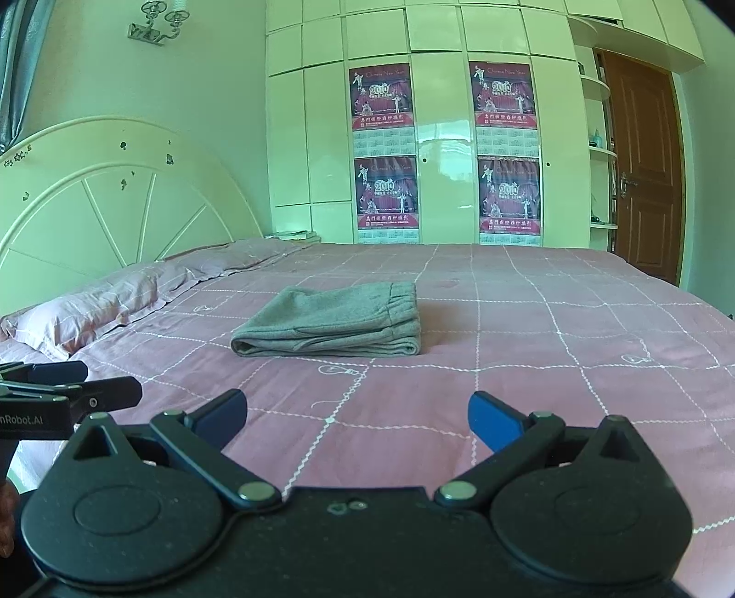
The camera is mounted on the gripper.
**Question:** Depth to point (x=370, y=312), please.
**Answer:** approximately 55.2 cm

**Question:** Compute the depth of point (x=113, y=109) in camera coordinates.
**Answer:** approximately 89.1 cm

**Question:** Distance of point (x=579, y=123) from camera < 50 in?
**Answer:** nope

